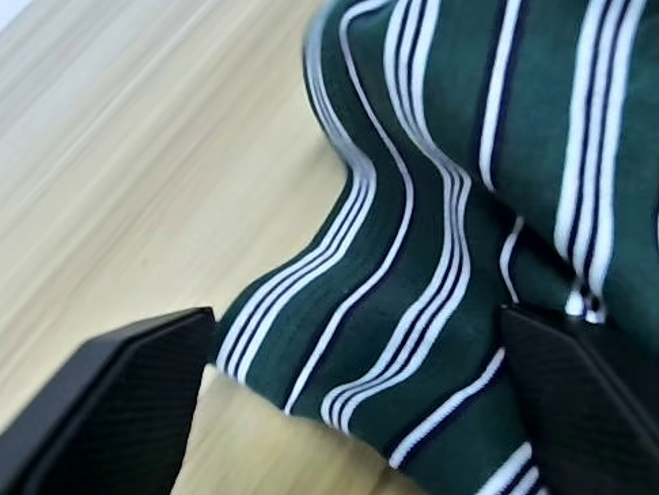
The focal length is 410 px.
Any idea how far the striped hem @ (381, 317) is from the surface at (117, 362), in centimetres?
6.6 centimeters
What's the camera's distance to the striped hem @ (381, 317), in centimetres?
10.8 centimeters
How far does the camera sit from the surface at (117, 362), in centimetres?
6.1 centimeters
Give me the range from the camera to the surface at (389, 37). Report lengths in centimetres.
9.9 centimeters
